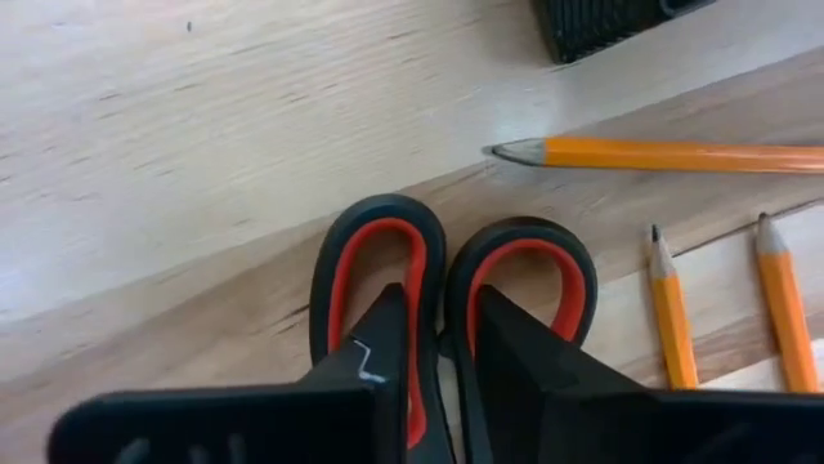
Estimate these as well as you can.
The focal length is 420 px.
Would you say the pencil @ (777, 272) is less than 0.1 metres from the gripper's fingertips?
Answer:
yes
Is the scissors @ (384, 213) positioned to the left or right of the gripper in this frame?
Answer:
left
